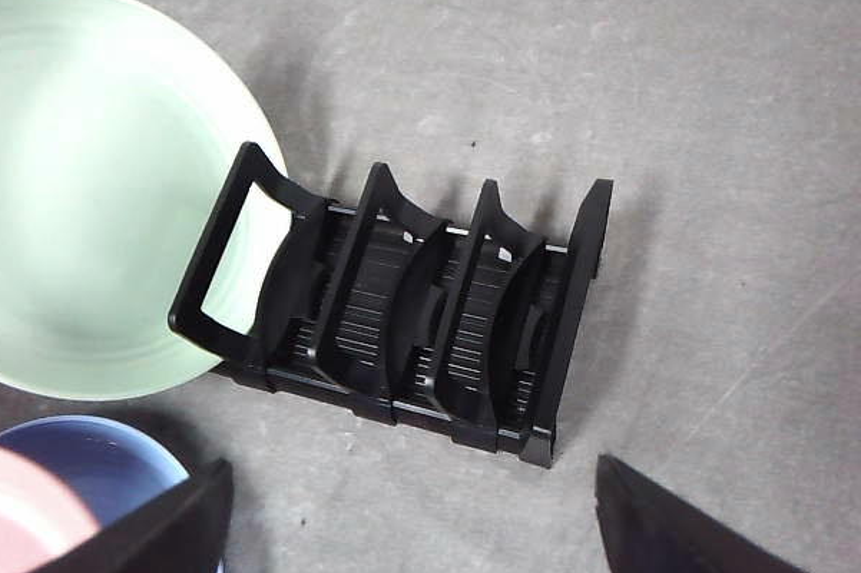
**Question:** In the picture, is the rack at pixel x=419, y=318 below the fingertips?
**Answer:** No.

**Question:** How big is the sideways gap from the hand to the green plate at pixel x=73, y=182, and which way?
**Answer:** Approximately 17.2 centimeters to the left.

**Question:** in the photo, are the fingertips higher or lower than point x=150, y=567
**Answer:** The fingertips are higher in the photo.

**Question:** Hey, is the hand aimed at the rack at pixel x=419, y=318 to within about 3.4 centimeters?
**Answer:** No

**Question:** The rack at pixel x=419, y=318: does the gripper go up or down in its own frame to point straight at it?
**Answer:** You'd move down.

